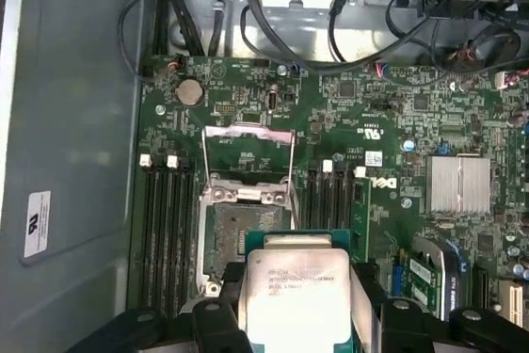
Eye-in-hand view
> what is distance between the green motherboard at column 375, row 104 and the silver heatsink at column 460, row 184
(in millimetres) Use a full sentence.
The silver heatsink lies at a distance from the green motherboard of about 86 mm.
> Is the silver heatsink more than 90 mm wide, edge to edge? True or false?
False.
